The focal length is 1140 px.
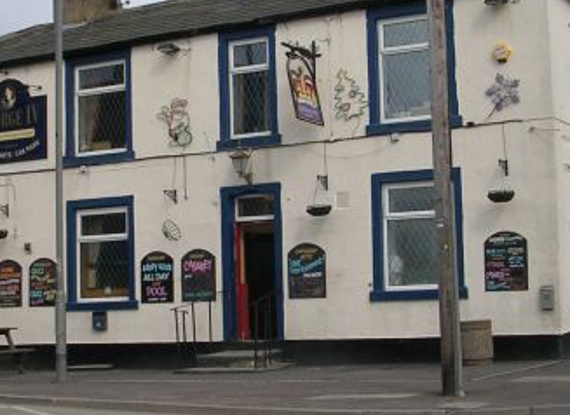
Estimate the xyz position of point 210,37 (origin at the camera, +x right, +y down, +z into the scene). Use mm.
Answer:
(-1484, -3365, 22539)

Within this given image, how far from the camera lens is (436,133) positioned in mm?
15071

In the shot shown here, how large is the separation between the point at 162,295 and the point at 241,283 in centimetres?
171

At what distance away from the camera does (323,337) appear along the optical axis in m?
21.2

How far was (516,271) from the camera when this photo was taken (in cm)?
1952

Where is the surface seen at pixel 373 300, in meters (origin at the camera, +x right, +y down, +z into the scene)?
(1.60, 1.67, 20.68)

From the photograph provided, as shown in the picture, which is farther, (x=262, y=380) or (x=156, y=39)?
(x=156, y=39)

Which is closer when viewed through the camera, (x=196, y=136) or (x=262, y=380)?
(x=262, y=380)

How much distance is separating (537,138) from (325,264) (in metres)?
4.52

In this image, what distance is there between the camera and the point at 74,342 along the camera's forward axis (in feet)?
78.7

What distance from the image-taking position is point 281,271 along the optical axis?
21521mm

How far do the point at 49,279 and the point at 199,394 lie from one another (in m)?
8.64

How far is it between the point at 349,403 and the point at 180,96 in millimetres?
9782

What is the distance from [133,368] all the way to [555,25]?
10568 mm

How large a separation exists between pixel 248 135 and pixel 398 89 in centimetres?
311

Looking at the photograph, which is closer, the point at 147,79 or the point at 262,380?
the point at 262,380

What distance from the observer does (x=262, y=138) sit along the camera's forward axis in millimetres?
21867

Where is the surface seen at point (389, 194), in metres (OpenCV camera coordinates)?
(1.90, -0.24, 20.79)

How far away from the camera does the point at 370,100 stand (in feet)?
68.4

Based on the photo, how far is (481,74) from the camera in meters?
19.9

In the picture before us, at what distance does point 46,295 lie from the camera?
24.4 m
